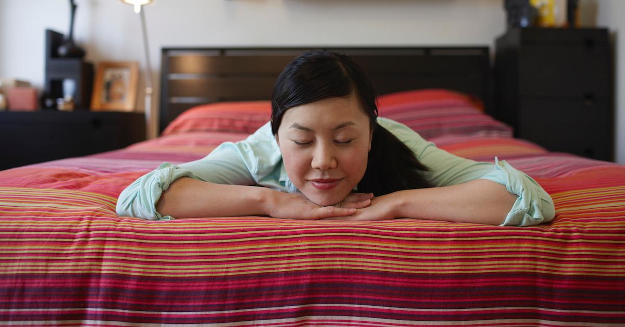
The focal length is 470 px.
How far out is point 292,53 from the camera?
10.1 feet

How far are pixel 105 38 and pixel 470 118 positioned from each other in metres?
2.42

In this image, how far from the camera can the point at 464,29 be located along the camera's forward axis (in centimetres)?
307

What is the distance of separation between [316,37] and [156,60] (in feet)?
3.58

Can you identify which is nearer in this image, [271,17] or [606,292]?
[606,292]

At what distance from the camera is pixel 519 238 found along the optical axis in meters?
0.87

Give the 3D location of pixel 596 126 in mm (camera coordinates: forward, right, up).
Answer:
(2680, 1621, 213)

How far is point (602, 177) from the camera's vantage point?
4.30ft

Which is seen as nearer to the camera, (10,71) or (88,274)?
(88,274)

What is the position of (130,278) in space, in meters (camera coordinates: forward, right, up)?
(0.83, -0.32, -0.20)

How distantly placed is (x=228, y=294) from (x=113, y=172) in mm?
915

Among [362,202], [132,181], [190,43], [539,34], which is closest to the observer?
[362,202]

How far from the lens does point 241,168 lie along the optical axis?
1.21 metres

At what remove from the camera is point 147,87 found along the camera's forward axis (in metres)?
3.08

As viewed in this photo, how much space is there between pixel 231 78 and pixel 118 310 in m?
2.38

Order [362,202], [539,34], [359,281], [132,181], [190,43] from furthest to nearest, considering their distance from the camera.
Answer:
[190,43]
[539,34]
[132,181]
[362,202]
[359,281]

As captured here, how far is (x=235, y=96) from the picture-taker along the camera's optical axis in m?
3.03

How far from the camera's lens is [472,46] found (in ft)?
9.84

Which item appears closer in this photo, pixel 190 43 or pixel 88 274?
pixel 88 274

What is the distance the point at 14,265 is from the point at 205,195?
37 cm

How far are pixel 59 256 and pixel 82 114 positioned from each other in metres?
2.12

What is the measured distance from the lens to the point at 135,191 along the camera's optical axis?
1030 mm

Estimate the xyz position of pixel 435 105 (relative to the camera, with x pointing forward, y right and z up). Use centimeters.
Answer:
(248, 65, 30)
